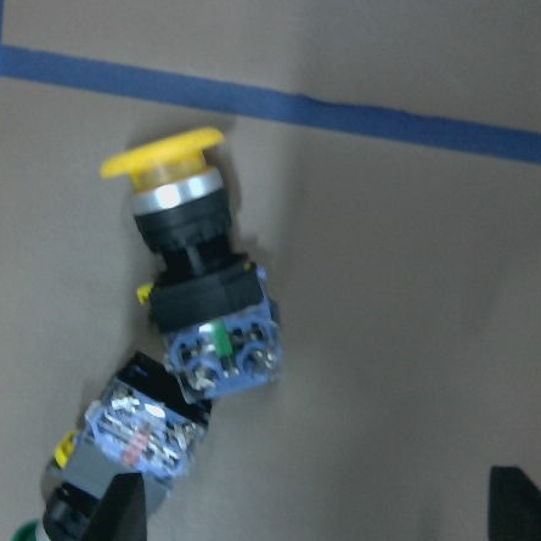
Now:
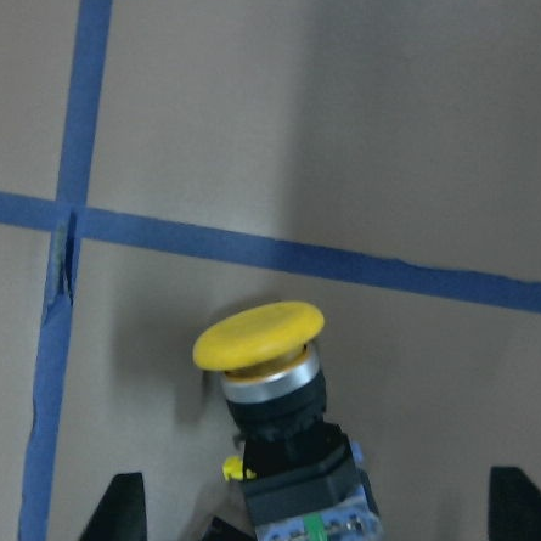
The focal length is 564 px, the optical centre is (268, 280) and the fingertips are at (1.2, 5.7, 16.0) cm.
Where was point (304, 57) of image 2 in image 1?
out of view
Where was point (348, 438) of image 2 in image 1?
[256, 263]
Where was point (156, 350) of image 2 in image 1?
[75, 188]
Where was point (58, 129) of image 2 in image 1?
out of view
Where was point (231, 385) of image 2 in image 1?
[136, 198]
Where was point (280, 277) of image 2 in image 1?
[192, 114]
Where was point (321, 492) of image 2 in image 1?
[224, 300]
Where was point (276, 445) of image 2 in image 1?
[179, 256]
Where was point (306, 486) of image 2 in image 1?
[209, 294]
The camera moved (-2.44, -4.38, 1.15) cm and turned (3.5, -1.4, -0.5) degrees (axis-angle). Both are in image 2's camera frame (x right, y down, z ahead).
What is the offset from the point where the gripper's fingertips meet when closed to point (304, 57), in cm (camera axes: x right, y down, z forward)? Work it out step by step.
Match in image 1: out of view, so can't triangulate
Depth by eye ≈ 17.5 cm
Right of the camera = (x - centre x) × depth / focal length = (304 - 268) × 17.5 / 564 = 1.1 cm
Down from the camera = (y - centre y) × depth / focal length = (57 - 280) × 17.5 / 564 = -6.9 cm
From the fingertips = (right, down, depth) - fingertips = (1.1, -6.9, 17.5) - (1.2, 5.7, 16.0) = (-0.1, -12.6, 1.5) cm
Between the fingers? no
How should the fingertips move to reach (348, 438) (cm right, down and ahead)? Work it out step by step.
Match in image 1: (256, 263)
Lens distortion: small
Corrected for the turn = (256, 263) rotated by (-3.5, 1.4, 0.5) degrees = (270, 297)
Parallax in y = 297 - 438 = -141 px
Pixels from centre = 297 - 280 = 17 px
Depth = (focal length × move down - pixels from centre × move ahead) / parallax = (564 × (-4.38) - 17 × 1.15) / (-141) = (-2470.32 - 19.55) / (-141) = -2489.87 / (-141) = 17.7 cm
Right of the camera = (x - centre x) × depth / focal length = (348 - 268) × 17.7 / 564 = 2.5 cm
Down from the camera = (y - centre y) × depth / focal length = (438 - 280) × 17.7 / 564 = 5.0 cm
From the fingertips = (right, down, depth) - fingertips = (2.5, 5.0, 17.7) - (1.2, 5.7, 16.0) = (1.3, -0.7, 1.7) cm
Between the fingers? no
